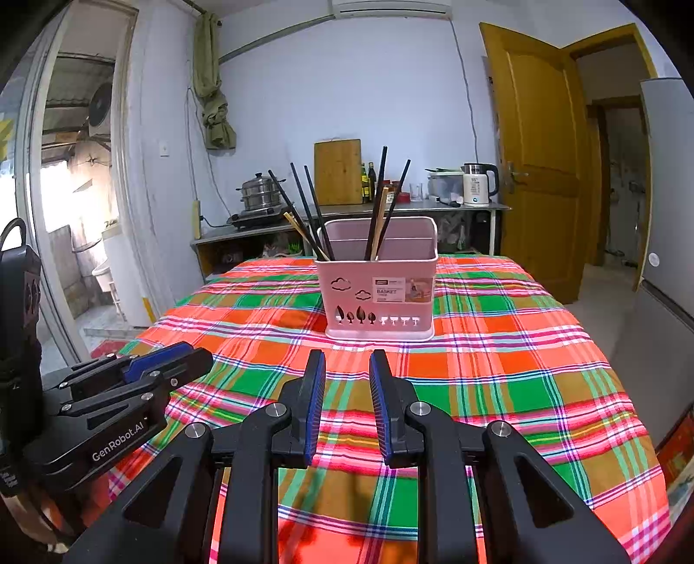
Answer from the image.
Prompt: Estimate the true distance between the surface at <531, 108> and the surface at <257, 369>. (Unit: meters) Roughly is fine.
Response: 1.89 m.

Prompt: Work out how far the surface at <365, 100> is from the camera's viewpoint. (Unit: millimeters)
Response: 1467 mm.

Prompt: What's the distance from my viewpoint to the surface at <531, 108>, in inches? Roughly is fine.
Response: 41 in.

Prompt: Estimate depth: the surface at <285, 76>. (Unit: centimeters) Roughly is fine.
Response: 140 cm.

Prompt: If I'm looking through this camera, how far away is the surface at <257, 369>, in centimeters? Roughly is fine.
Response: 31 cm.

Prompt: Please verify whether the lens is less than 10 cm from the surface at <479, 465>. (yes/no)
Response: Yes.

